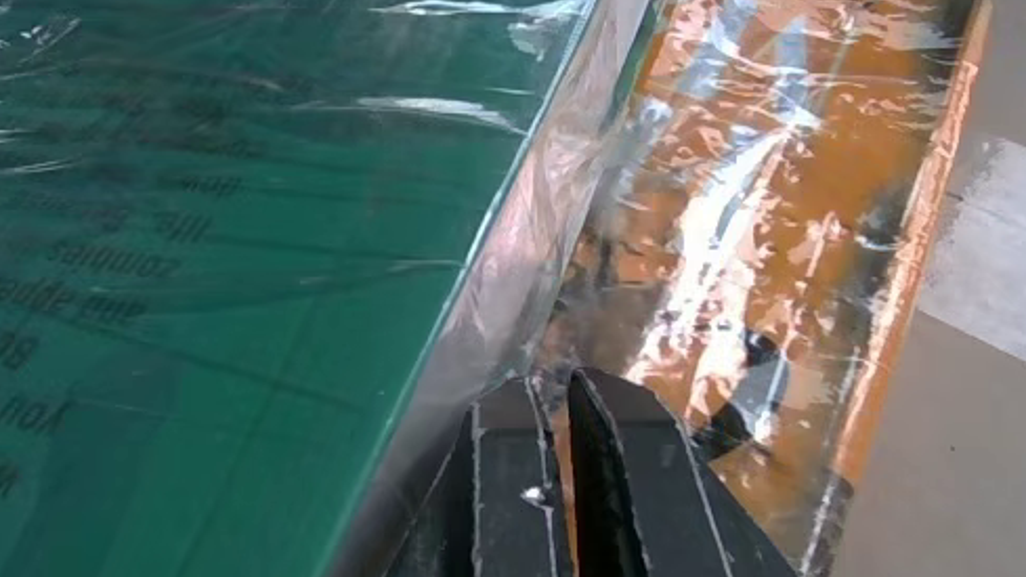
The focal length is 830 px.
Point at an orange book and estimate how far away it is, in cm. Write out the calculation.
Location: (802, 206)
Opposite edges: (600, 202), (914, 303)
Span in the image = sqrt((914 - 600)**2 + (303 - 202)**2) = 330 px
True span ~ 5.5 cm
Distance from the camera = focal length * true span / span in the image = 830 * 5.5 / 330 = 13.8 cm
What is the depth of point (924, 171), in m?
0.15
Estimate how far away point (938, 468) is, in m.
0.13
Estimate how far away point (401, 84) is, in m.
0.11
